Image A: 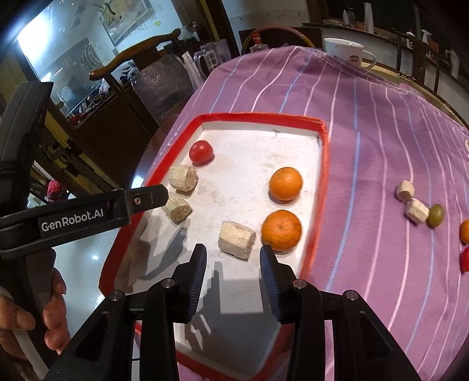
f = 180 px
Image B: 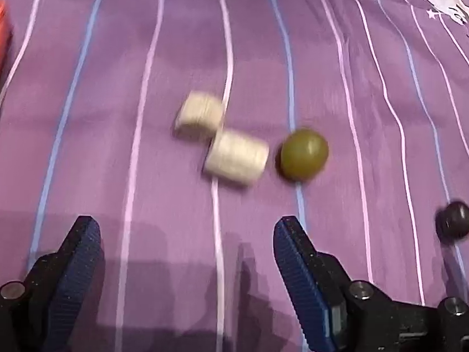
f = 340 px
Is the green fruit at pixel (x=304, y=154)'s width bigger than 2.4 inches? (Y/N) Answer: N
